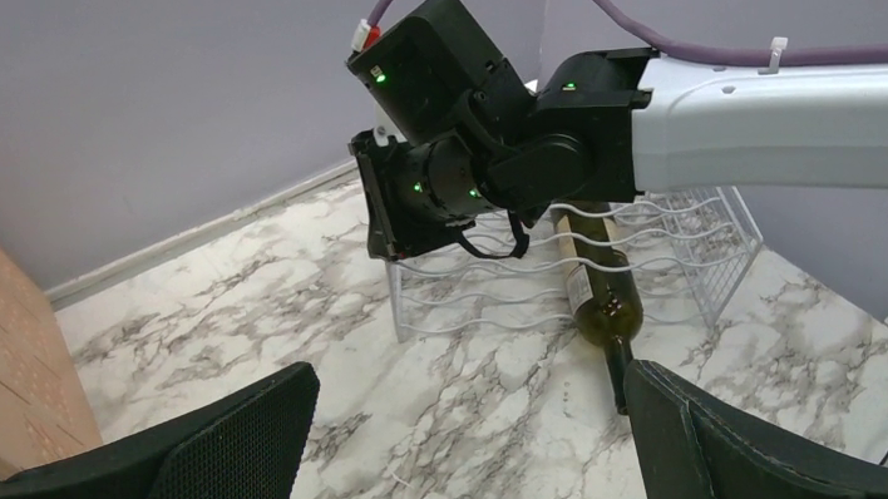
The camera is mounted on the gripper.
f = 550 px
- From which side of the photo should a sideways-moving cover start so that the bottle seen at x=603, y=294 stays visible longer than the marble seen at x=467, y=492, left or right?
[A] left [B] right
- [A]
- If the frame were rotated by one half-turn, where would the bottle seen at x=603, y=294 sit relative to the marble seen at x=467, y=492, left or right?
[A] right [B] left
- [B]
